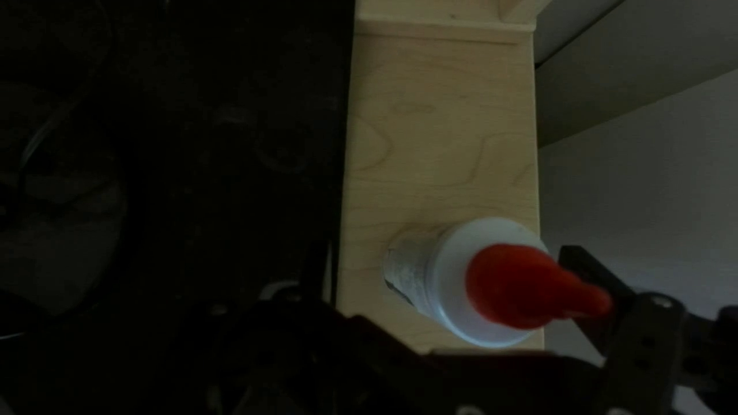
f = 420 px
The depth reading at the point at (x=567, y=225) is 74 cm.
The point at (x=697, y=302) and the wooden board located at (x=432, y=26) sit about 49 cm from each other.
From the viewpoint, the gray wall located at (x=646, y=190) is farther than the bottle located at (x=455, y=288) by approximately 45 cm.
